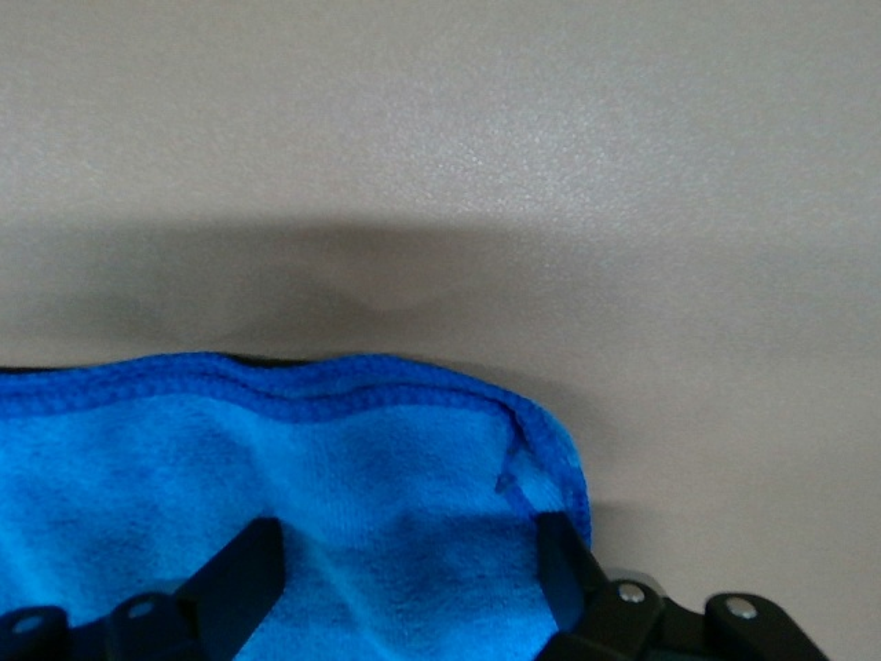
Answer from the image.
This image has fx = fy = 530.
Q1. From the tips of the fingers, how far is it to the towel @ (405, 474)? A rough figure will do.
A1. 3 centimeters

